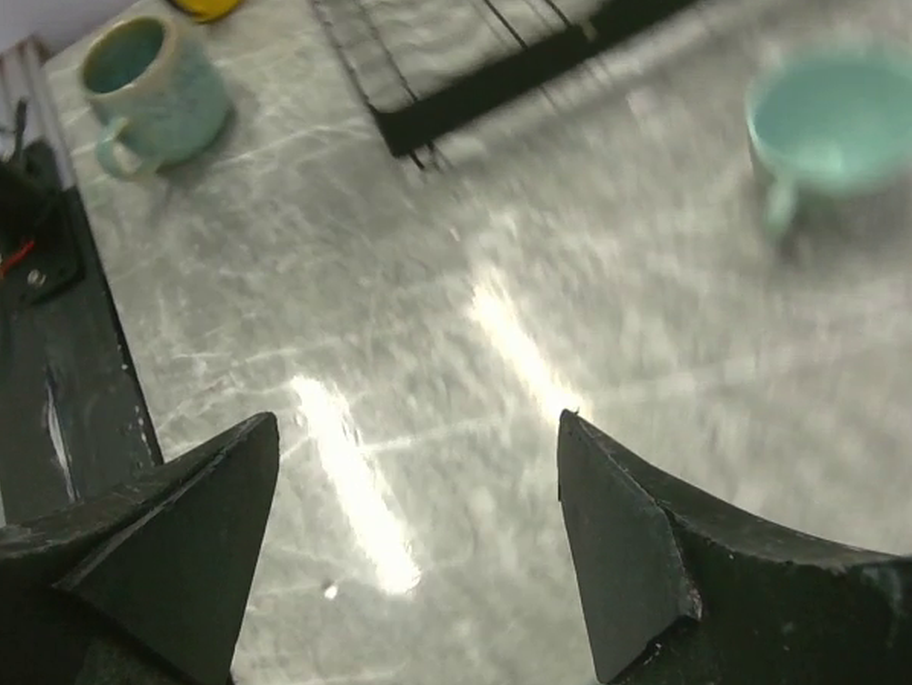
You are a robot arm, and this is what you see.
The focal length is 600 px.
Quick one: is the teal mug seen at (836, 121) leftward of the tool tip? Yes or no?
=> no
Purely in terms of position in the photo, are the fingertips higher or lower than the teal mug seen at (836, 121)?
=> lower
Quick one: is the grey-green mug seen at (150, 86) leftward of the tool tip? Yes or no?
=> yes
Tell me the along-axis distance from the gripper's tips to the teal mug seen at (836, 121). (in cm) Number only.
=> 25.0
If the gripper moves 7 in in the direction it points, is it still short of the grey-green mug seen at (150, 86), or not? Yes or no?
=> yes
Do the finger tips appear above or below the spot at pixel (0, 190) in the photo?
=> below
